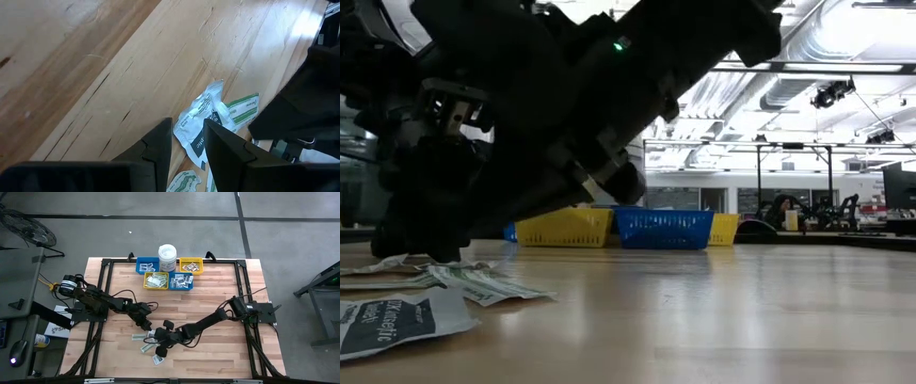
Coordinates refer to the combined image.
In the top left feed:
[request] If the gripper moves 2 cm in the direction it points, is it still short of the white packet at (194, 123), or not?
[reply] no
